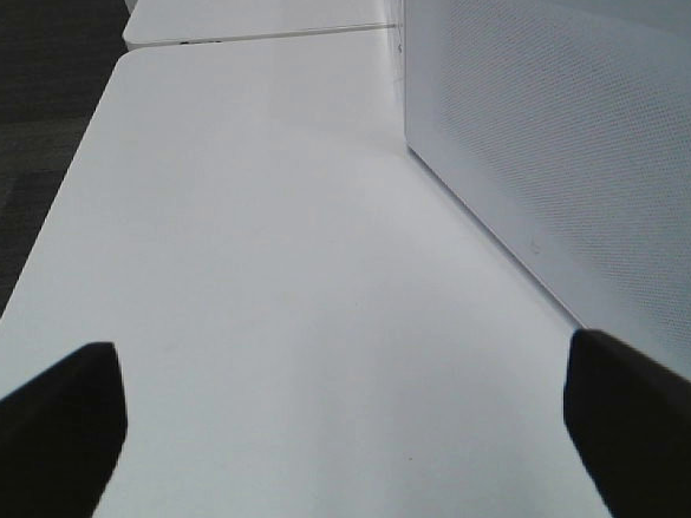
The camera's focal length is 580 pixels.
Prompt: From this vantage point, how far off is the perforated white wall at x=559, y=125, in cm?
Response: roughly 33.5 cm

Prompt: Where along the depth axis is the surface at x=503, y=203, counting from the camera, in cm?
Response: roughly 42.9 cm

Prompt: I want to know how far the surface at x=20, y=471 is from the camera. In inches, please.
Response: roughly 3.4 in

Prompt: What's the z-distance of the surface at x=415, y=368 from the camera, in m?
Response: roughly 0.402 m

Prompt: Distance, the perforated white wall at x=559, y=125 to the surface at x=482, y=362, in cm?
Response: roughly 16.4 cm

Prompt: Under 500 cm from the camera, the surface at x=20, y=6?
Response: yes

